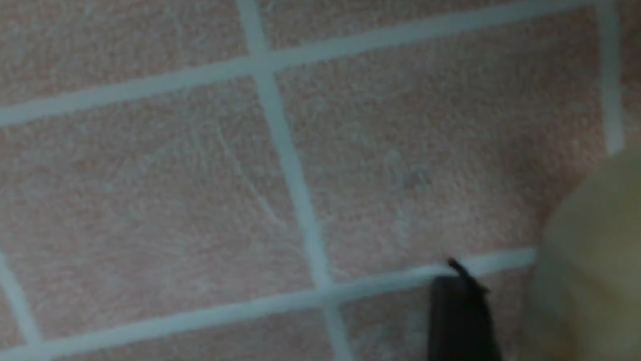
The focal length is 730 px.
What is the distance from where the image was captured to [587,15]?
0.331 feet

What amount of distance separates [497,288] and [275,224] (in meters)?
0.036

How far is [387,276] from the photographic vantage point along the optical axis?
11.4cm

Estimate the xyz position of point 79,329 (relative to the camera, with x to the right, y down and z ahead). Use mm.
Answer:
(-37, 23, 116)

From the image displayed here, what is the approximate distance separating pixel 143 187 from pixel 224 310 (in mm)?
23

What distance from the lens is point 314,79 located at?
4.07 inches

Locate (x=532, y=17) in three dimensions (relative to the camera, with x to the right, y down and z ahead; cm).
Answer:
(3.0, -2.3, 10.1)

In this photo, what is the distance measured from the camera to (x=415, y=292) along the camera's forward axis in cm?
11.5

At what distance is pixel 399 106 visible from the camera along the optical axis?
0.105 meters

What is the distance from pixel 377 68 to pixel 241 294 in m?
0.041

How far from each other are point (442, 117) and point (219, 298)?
44mm

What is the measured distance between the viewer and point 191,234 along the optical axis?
0.111 m

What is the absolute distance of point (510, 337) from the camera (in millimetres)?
117

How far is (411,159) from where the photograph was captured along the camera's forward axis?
0.353ft

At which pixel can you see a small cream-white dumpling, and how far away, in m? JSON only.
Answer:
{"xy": [637, 285], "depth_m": 0.100}
